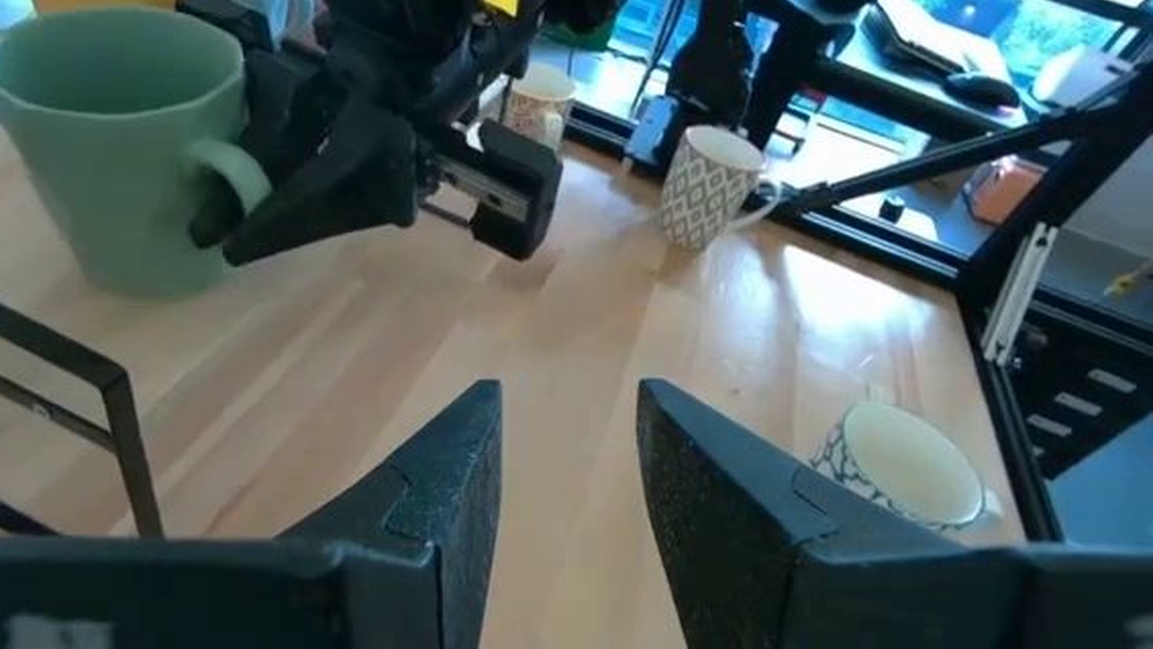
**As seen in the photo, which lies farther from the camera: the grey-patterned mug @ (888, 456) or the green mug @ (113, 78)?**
grey-patterned mug

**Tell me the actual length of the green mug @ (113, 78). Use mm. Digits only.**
121

